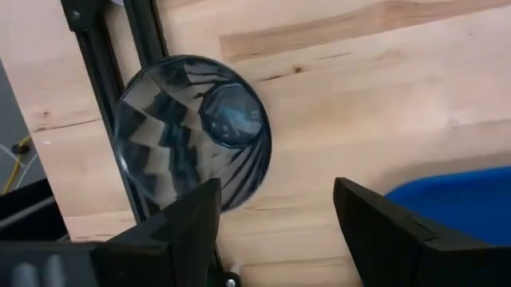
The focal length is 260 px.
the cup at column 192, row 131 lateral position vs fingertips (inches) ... 3 left
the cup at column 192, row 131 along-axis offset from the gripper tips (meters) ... 0.13
